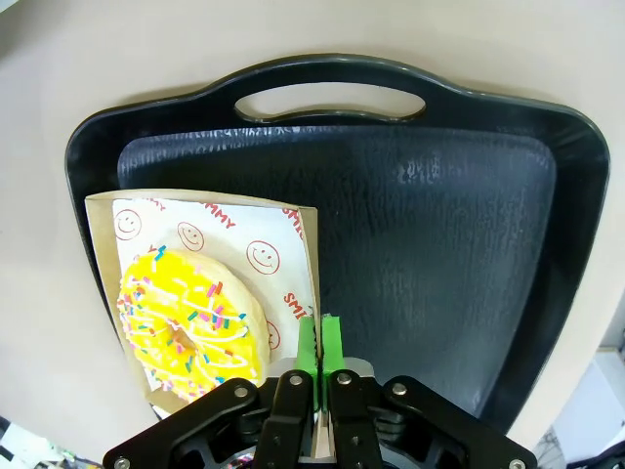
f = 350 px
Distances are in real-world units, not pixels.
**how far apart pixel (190, 219) and pixel (379, 186)
Reply in plain English.**
About 9.1 centimeters apart.

**Quick one: pixel (52, 125) nearer the lens than pixel (240, 319)?**
no

**Which is closer to the camera if you compare pixel (190, 219) and pixel (15, 274)? Reply in plain English.**
That's pixel (190, 219).

**Measure pixel (15, 274) to pixel (451, 155), straight line. Reply in plain English.**
~34.8 centimeters

**how far away is pixel (379, 186) from the camera in this shot
Reply in plain English.**
I'd estimate 17.3 centimeters.

**I'd like the distance from the camera to pixel (143, 70). Reply in plain English.**
Pixel (143, 70) sits about 15.7 centimeters away.

**Estimate the camera's range to pixel (451, 155). Reply in plain English.**
Depth: 16.2 centimeters.

